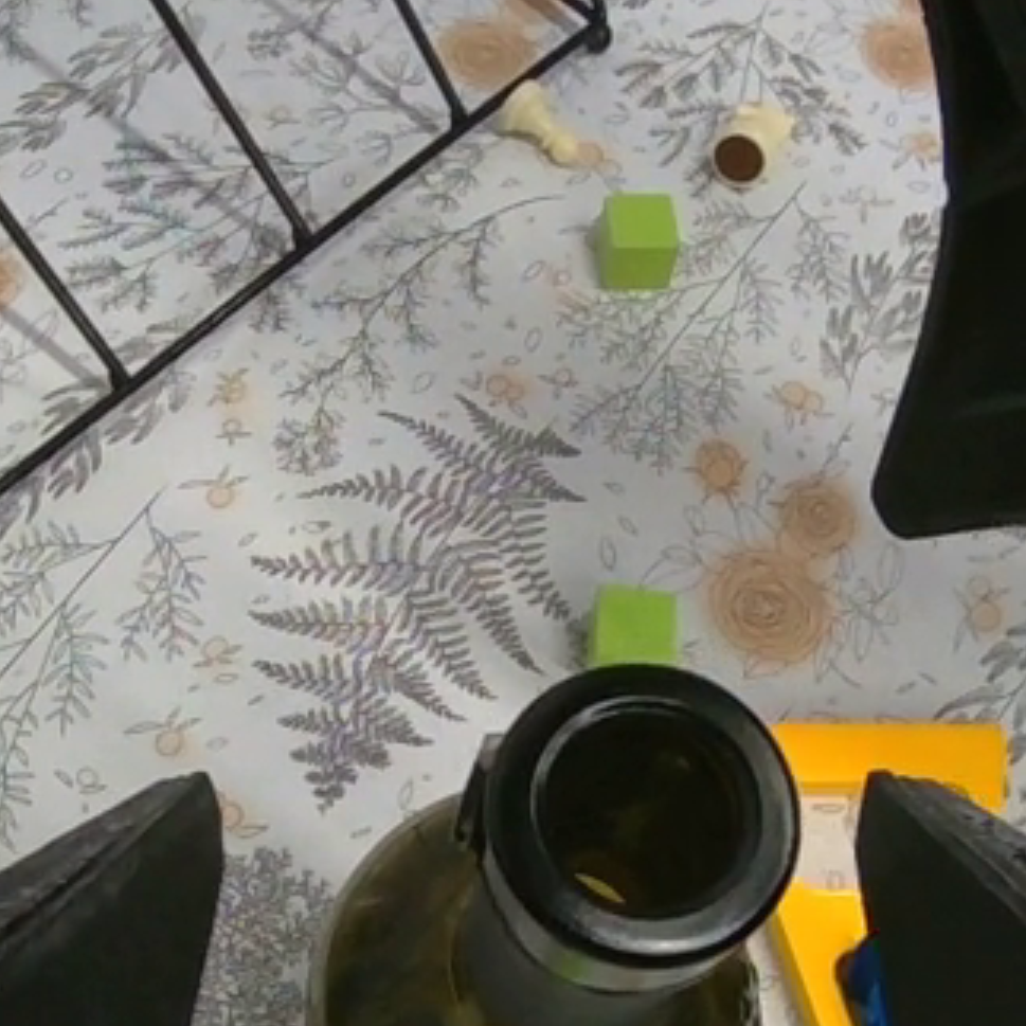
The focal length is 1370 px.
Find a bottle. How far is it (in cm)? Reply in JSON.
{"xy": [646, 798], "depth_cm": 13.4}
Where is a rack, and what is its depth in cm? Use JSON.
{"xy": [96, 338], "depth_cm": 44.3}
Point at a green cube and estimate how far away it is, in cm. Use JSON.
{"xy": [636, 239], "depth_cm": 49.6}
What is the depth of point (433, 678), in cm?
44.2
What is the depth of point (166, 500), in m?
0.457
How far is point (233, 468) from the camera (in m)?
0.465
